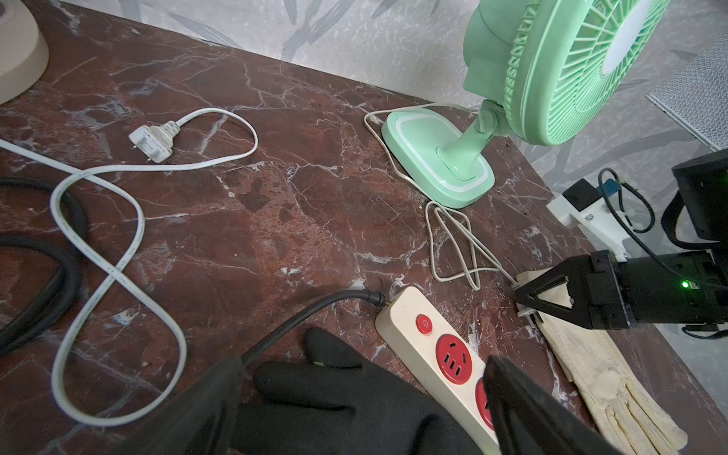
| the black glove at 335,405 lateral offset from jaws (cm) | 1.9 left |
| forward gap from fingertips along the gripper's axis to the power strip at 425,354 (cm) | 8.1 |
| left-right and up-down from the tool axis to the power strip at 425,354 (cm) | 5.2 right / 9.6 down |
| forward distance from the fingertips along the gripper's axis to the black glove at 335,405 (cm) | 4.3 |
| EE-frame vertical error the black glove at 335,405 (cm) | 9.6 down |
